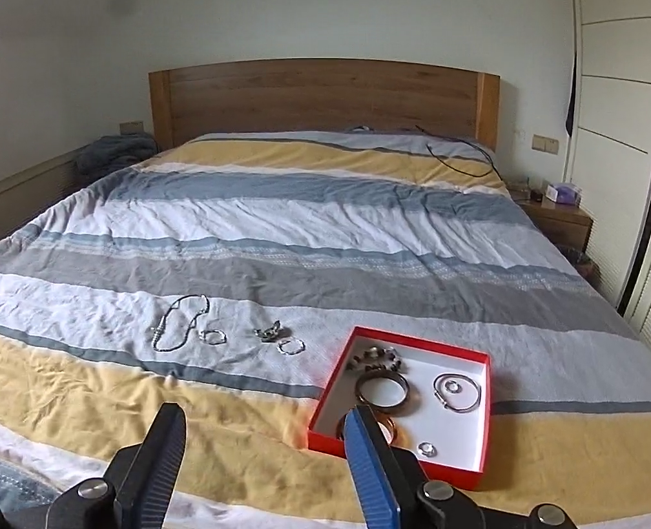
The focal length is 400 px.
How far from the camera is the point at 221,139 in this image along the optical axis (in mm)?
1740

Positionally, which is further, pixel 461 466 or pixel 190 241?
pixel 190 241

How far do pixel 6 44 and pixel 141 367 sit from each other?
188.2 cm

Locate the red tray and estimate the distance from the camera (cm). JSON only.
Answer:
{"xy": [485, 420], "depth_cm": 43.2}

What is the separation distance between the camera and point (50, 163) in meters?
1.755

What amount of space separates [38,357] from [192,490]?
1.237ft

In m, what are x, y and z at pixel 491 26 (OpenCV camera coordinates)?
(0.918, -1.273, 1.711)

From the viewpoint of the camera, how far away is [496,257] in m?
0.934

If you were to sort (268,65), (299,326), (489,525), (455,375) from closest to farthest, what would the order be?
(489,525)
(455,375)
(299,326)
(268,65)

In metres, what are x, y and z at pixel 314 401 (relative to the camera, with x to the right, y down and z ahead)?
(-0.011, 0.175, 0.492)

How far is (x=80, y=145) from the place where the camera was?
1990 mm

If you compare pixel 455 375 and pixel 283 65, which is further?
pixel 283 65

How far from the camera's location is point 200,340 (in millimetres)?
589

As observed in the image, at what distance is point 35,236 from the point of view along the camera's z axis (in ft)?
3.165

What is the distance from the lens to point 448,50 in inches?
70.97

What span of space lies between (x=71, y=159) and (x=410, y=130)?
1.872 metres

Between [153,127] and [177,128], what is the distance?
0.169 m

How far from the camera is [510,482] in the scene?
375 millimetres
